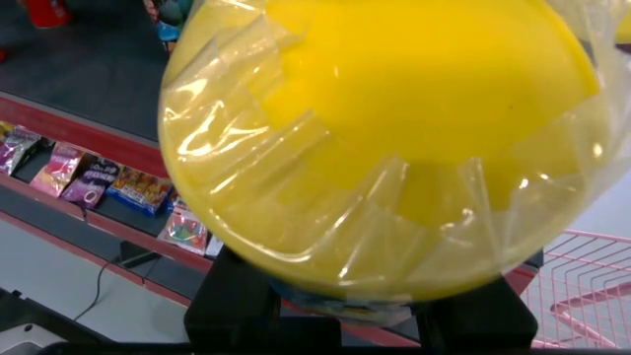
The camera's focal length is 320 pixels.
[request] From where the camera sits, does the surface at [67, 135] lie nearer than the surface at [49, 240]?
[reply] yep
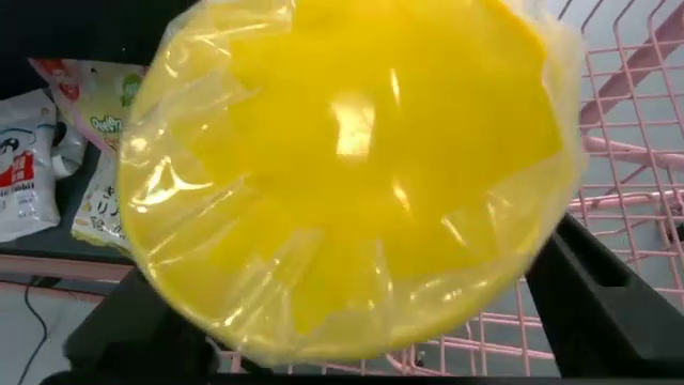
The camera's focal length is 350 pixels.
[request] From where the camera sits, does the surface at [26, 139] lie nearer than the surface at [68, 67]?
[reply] nope
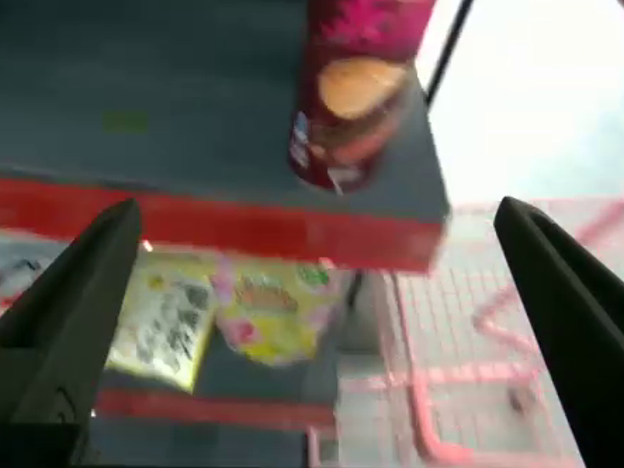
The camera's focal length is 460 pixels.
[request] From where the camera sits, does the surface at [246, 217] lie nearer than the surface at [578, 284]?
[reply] nope
